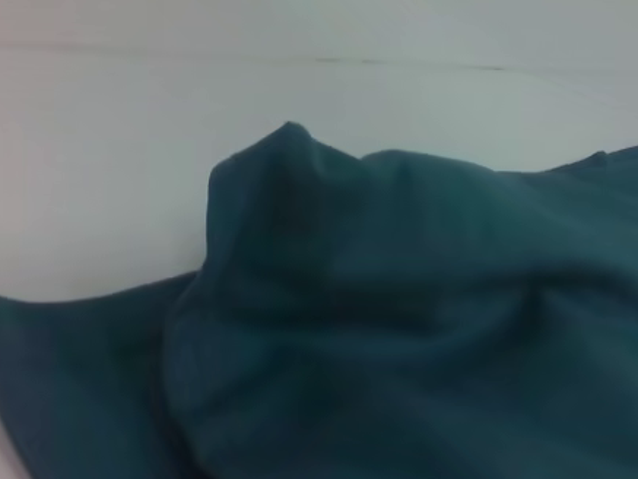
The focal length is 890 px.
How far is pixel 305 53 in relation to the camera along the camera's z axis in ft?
1.64

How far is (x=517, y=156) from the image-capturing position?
485 millimetres

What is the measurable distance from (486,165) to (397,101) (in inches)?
2.50

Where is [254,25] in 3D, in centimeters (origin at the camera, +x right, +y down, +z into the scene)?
(-3.7, -12.2, 50.4)

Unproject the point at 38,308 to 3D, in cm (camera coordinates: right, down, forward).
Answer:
(-8.4, 2.1, 27.1)

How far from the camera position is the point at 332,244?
0.29 metres

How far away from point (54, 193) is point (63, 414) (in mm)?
103

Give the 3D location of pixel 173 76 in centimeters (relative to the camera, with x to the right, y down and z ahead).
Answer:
(-6.9, -7.8, 42.2)

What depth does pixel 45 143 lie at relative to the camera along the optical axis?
0.34 metres

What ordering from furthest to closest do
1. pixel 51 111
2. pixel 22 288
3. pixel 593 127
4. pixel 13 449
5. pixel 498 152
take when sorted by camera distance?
pixel 593 127, pixel 498 152, pixel 51 111, pixel 22 288, pixel 13 449

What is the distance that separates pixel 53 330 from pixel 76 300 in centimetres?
1.7

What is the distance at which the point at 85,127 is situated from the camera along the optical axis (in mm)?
362

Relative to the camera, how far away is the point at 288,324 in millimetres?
288

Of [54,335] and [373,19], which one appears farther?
[373,19]

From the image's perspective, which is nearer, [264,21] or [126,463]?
[126,463]

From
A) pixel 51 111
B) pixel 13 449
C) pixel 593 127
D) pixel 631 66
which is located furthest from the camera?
pixel 631 66

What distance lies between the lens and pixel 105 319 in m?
0.28

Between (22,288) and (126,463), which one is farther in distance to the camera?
(22,288)

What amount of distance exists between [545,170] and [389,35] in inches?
5.80

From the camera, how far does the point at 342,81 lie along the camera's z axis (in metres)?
0.48

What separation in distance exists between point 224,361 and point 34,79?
0.18 m

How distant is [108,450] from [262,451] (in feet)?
0.14

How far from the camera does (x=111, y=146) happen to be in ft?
1.17
